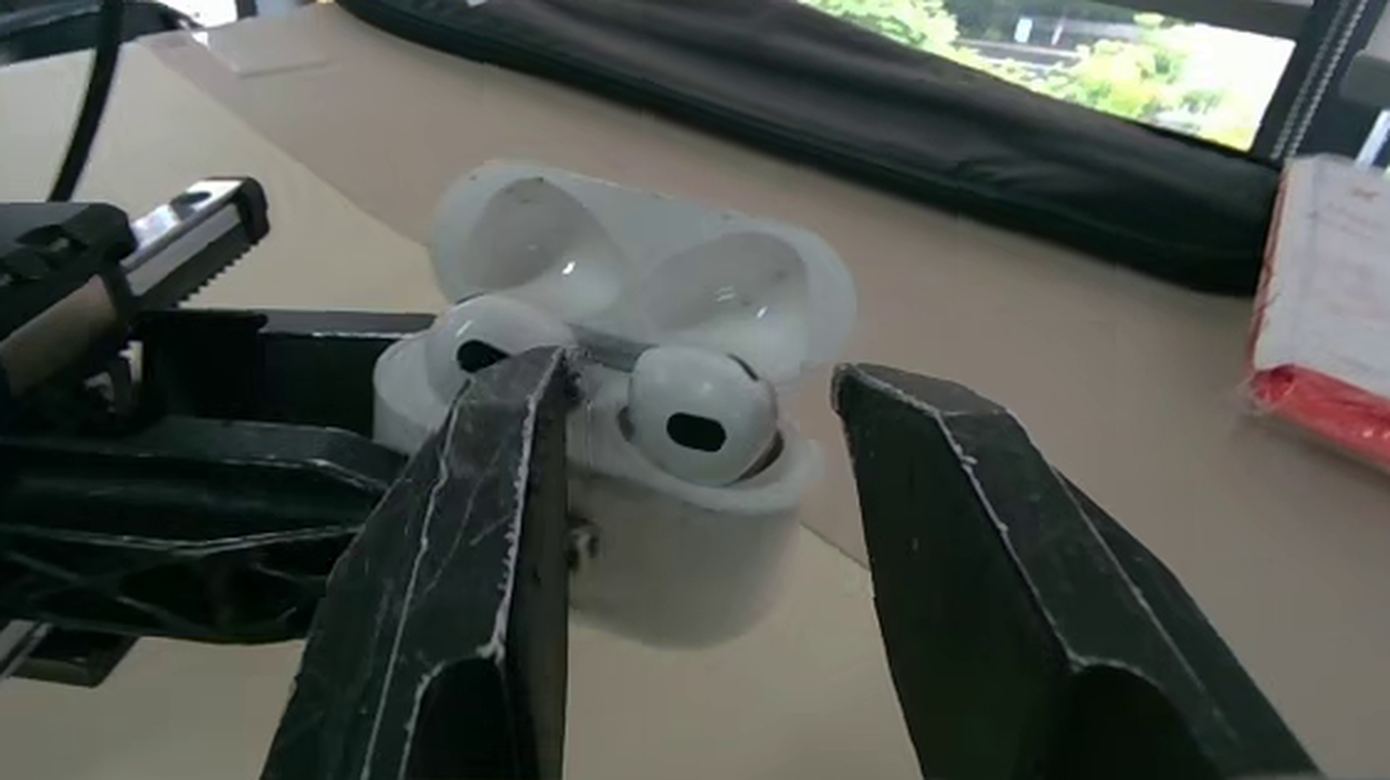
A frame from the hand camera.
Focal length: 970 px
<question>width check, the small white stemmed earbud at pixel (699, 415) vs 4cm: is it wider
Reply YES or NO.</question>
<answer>NO</answer>
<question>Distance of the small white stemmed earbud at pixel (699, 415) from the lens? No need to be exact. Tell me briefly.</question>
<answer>The small white stemmed earbud at pixel (699, 415) lies at roughly 11cm from the camera.</answer>
